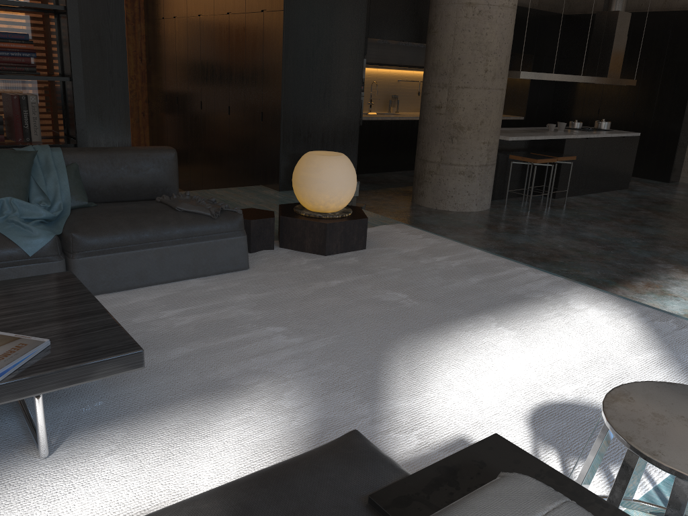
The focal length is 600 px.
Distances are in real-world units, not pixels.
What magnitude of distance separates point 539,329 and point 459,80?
4958mm

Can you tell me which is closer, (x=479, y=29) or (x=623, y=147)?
(x=479, y=29)

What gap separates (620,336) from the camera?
304 cm

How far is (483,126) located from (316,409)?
6.00 metres

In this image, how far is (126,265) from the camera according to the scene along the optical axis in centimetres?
322

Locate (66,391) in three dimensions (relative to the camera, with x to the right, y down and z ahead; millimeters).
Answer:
(-1044, 501, 2239)

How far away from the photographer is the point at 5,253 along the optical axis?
9.35ft

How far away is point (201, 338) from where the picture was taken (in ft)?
9.02

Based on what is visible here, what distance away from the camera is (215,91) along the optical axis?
6893 mm

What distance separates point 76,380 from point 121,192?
2051mm

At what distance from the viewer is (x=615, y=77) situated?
31.5 ft

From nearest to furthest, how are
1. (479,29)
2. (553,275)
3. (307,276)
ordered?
(307,276) → (553,275) → (479,29)

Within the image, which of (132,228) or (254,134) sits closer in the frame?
(132,228)

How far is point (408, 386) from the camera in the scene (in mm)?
2436

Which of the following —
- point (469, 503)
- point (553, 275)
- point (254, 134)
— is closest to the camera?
point (469, 503)

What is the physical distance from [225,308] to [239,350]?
0.48 metres

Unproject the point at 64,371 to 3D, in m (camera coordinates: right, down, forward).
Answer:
(-0.85, 0.34, 1.80)

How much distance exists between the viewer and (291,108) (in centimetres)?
591

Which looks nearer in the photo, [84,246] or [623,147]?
[84,246]

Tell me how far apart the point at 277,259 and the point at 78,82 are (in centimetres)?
224

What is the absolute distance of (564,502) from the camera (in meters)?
0.81

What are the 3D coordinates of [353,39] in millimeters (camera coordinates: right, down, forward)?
(93, -2250, 6130)

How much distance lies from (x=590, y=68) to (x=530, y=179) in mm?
2539
